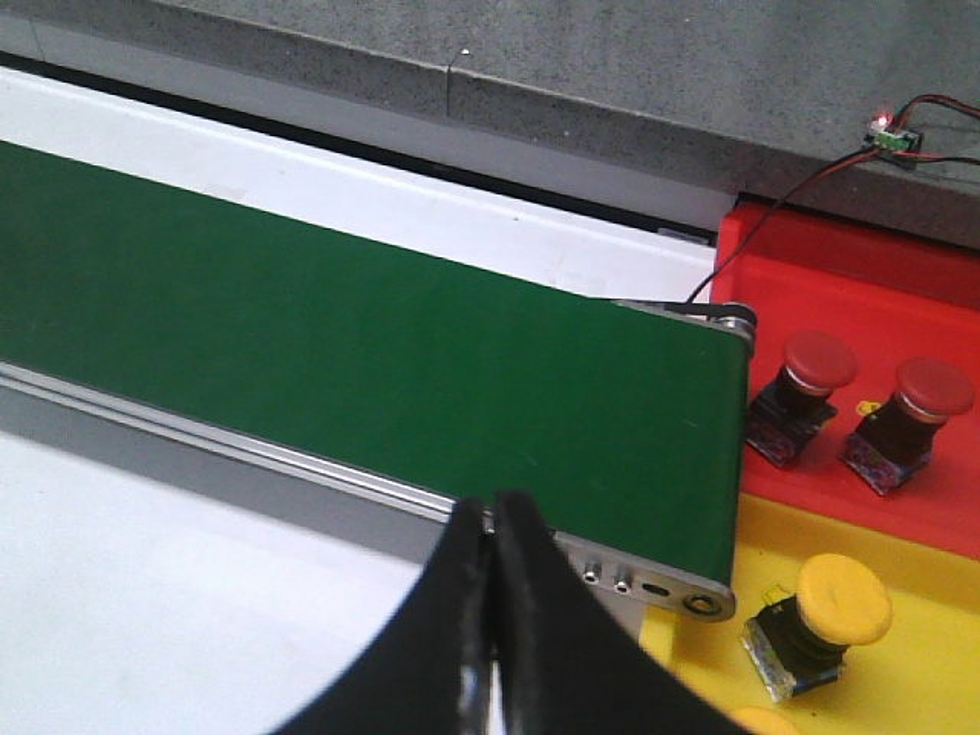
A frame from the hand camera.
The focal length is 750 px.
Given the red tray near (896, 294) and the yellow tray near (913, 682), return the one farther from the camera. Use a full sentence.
Checking the red tray near (896, 294) against the yellow tray near (913, 682), the farther from the camera turns out to be the red tray.
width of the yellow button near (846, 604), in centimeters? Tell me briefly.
Edge to edge, the yellow button near (846, 604) spans 3.6 centimeters.
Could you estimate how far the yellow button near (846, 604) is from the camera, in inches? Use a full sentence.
In this image, the depth of the yellow button near (846, 604) is roughly 11.9 inches.
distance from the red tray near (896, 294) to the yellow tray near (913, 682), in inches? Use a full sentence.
The 3D distance between the red tray near (896, 294) and the yellow tray near (913, 682) comes to 11.2 inches.
